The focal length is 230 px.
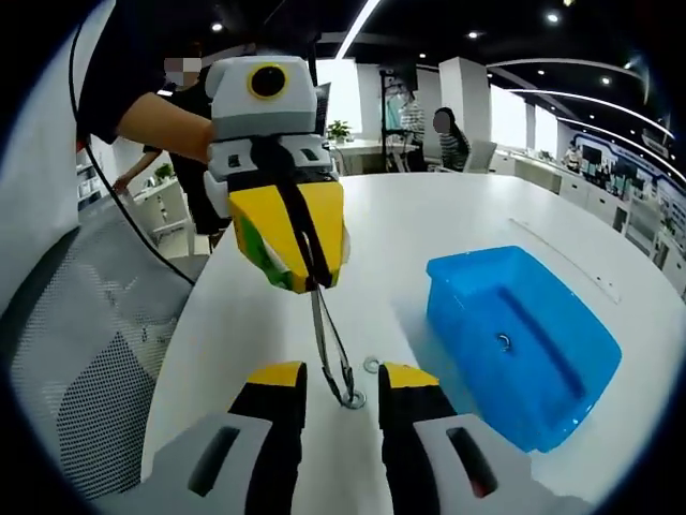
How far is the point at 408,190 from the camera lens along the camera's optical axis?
21.60 inches

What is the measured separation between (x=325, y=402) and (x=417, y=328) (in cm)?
10.0

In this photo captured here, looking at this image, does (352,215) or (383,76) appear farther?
(383,76)

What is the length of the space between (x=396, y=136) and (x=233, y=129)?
2175mm

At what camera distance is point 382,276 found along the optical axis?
0.25 metres

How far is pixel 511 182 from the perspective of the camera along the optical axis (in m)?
0.69

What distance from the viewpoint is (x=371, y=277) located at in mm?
253

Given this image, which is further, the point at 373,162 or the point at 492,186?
the point at 373,162

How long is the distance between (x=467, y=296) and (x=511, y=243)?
193 mm

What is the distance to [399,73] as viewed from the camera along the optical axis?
133.2cm

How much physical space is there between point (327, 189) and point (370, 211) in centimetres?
34.2

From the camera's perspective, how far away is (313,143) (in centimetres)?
14.0

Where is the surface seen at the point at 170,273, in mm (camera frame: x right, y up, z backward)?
(-226, -14, -231)

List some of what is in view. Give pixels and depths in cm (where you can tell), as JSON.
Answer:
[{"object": "steel washer", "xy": [353, 400], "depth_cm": 13.4}, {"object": "mesh chair", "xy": [75, 323]}]

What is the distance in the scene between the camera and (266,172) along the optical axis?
0.325ft

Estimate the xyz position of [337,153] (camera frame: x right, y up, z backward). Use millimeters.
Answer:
(-71, 1043, -2007)

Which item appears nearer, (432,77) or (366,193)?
(366,193)

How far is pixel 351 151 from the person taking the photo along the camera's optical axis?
6.587 feet
